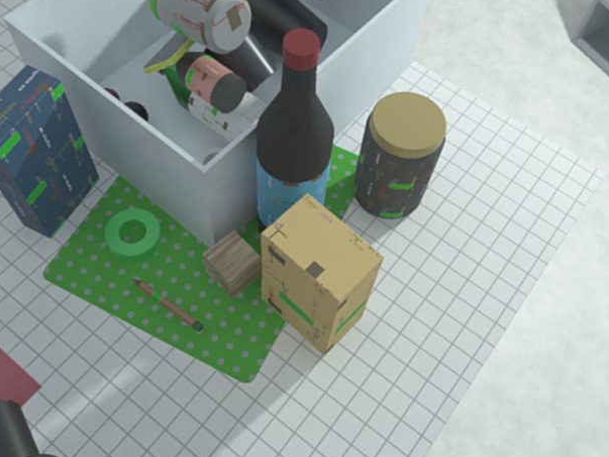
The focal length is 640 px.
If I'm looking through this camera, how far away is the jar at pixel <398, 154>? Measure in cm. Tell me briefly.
About 67.3 centimeters.

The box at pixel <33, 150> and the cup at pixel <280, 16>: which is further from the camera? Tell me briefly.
The cup lies farther out.

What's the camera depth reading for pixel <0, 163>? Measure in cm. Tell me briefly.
Approximately 61.7 centimeters.

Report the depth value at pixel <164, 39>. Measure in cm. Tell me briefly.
90.9 centimeters or so.

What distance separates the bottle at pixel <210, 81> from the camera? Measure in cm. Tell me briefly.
About 73.6 centimeters from the camera.

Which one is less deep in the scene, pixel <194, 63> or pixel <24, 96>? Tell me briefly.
pixel <24, 96>

